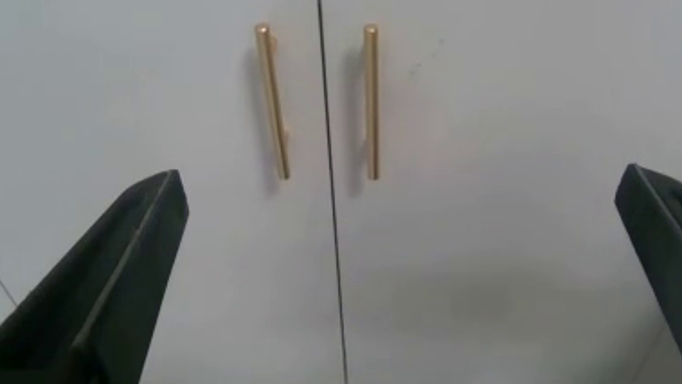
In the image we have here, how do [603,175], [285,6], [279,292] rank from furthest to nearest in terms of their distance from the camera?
[279,292]
[603,175]
[285,6]

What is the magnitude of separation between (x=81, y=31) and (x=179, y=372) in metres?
0.475

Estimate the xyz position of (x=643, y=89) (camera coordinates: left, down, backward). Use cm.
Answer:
(-23.1, -7.9, -44.0)

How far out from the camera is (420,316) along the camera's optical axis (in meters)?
0.655

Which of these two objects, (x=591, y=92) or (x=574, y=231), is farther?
(x=574, y=231)

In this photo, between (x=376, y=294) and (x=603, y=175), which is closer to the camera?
(x=603, y=175)

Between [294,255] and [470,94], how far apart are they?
241 mm

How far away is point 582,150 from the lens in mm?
483

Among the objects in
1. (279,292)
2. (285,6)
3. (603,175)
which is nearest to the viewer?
(285,6)

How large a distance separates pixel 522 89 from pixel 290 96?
0.177 meters

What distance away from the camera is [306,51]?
1.387ft

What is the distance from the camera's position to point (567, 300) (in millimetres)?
629

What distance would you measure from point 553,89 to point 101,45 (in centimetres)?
33.3

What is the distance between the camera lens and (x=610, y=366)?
730 millimetres

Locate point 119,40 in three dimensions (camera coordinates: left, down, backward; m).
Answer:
(0.155, -0.106, -0.419)

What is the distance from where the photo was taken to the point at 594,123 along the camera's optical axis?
46.2 cm

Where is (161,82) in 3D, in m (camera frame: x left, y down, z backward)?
(0.134, -0.082, -0.443)

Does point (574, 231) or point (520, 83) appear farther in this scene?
point (574, 231)

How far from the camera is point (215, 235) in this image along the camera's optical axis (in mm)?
562

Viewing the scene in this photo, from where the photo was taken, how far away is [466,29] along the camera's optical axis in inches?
16.06

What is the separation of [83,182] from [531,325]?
49.6 centimetres

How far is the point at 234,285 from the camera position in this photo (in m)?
0.617

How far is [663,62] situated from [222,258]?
424 millimetres
